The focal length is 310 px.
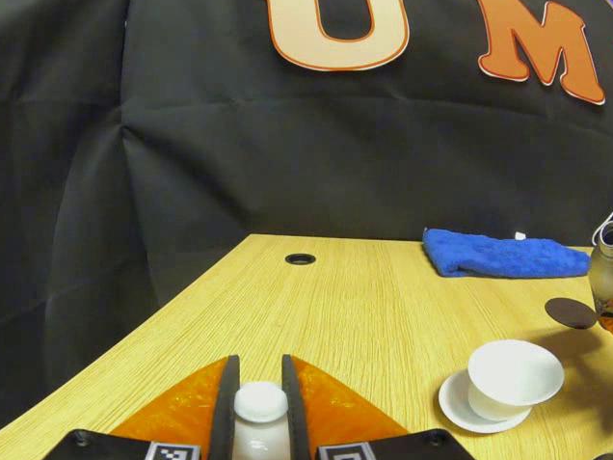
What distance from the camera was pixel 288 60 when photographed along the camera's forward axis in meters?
0.55

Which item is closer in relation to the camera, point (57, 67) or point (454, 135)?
point (57, 67)

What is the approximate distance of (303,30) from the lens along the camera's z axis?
523 millimetres

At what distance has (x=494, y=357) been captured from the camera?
0.19 metres

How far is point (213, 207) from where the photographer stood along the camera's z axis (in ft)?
2.19

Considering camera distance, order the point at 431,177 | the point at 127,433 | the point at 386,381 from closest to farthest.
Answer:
the point at 127,433 < the point at 386,381 < the point at 431,177

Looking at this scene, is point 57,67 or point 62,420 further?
point 57,67

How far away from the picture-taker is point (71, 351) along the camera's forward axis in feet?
1.40

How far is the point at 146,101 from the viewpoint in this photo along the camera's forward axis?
54.4cm

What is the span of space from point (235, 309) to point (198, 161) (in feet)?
1.31

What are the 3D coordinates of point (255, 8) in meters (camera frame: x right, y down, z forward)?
(-0.082, -0.553, 0.505)

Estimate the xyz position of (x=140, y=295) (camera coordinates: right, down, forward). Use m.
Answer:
(-0.392, 0.180, 0.643)

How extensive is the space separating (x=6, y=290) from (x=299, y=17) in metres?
0.81

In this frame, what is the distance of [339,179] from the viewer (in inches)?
25.19

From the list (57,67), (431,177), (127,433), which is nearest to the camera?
(127,433)

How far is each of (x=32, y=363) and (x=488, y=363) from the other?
2.125 ft

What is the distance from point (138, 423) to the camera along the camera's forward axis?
0.07 m

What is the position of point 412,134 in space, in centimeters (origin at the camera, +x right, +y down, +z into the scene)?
(22.0, -21.7, 57.6)

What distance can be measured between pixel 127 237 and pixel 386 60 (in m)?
0.70

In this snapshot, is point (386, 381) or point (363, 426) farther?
point (386, 381)

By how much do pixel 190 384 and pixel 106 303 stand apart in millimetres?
578

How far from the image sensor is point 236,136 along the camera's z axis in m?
0.61

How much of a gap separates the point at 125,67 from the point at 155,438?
73.5 centimetres
